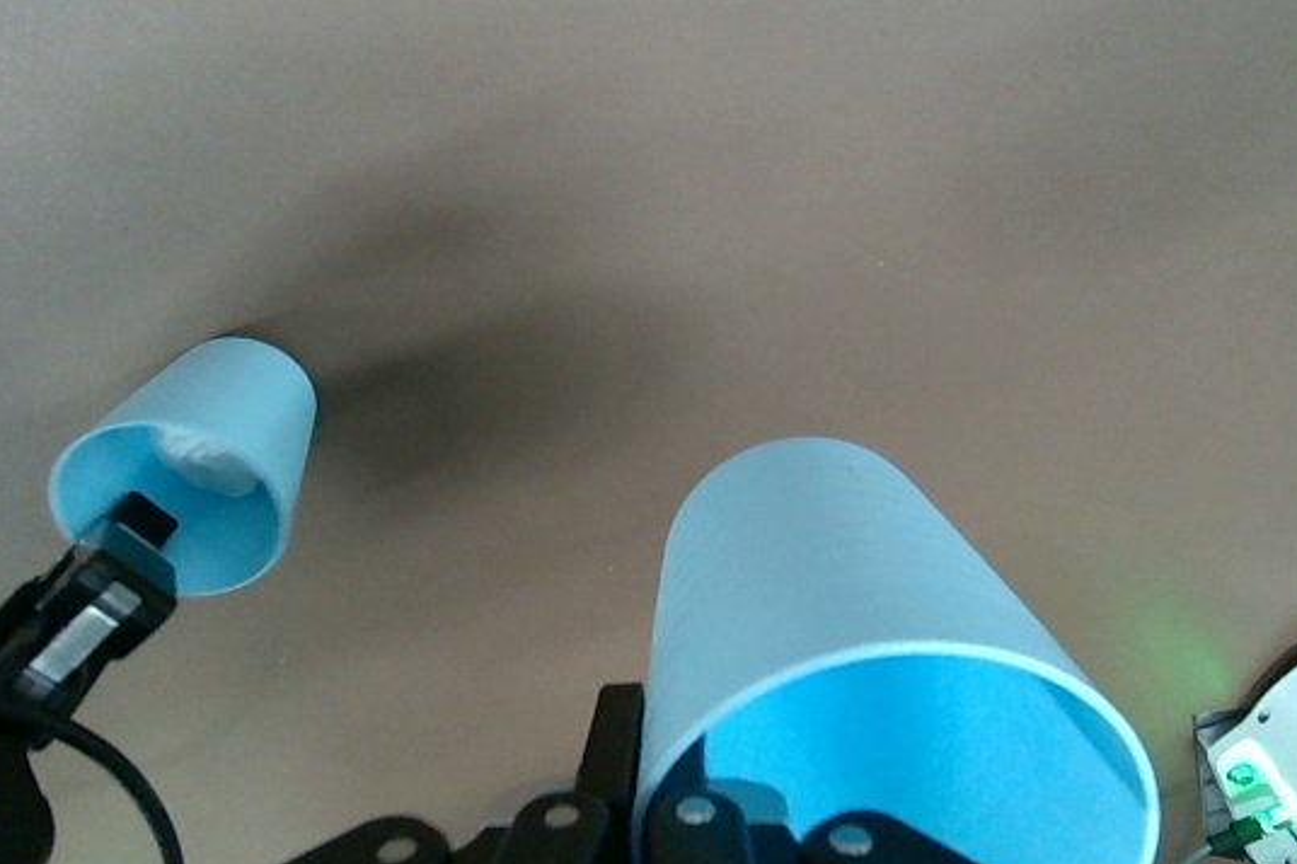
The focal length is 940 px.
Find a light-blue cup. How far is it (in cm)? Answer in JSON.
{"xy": [221, 487], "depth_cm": 36.3}
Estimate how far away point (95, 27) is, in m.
0.32
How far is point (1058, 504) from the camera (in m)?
0.48
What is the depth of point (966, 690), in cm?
18.0
